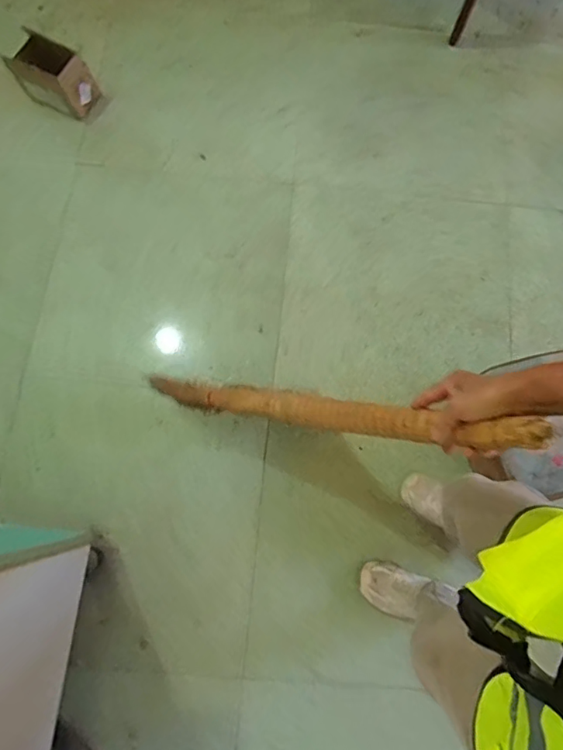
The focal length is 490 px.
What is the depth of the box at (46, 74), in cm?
134.3
